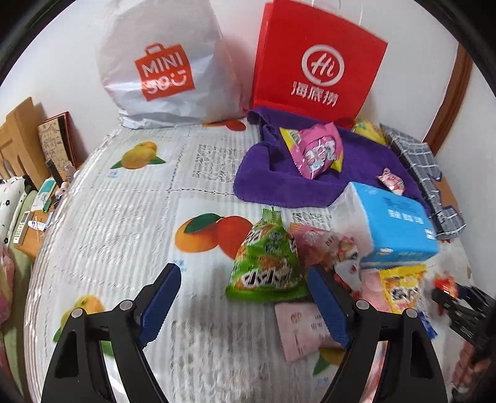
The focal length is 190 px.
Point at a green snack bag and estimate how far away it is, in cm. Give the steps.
Pixel: (266, 273)
Edge pixels: (233, 265), (296, 249)
Size in pixels = √((296 − 233)² + (265 − 249)²) = 65 px
Actual size ≈ 5.3 cm
Distance from the camera = focal length × actual size / size in pixels = 190 × 5.3 / 65 = 15.5 cm
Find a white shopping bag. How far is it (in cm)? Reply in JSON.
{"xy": [166, 69], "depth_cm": 21.4}
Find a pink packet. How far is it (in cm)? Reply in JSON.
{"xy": [303, 332], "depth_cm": 12.9}
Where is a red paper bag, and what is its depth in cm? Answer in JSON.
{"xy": [317, 63], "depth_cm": 24.3}
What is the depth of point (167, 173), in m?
0.232
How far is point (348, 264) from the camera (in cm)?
12.9
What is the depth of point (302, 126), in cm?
33.8
